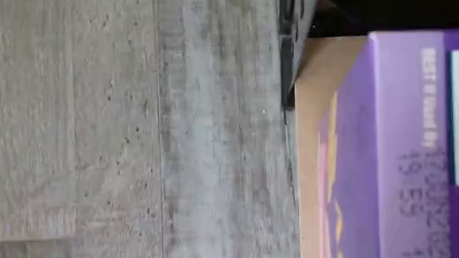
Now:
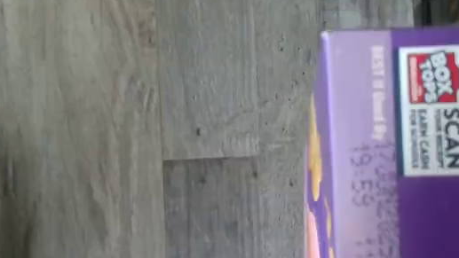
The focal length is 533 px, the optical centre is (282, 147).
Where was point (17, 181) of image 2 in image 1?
out of view
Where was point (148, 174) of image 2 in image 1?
out of view
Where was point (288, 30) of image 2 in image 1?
[118, 73]
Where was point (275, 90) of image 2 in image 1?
[99, 151]
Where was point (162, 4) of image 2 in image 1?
out of view
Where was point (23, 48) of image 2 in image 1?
out of view
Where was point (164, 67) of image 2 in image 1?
out of view
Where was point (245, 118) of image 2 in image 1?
[58, 187]
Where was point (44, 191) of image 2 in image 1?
out of view
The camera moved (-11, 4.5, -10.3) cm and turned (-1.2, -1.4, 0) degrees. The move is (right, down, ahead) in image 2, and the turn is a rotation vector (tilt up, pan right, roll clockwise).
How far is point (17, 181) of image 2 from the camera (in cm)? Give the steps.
Same point in image 1: out of view, so can't triangulate
Depth ≈ 46.3 cm
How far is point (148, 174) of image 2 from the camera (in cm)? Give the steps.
Same point in image 1: out of view, so can't triangulate
Depth ≈ 46.6 cm
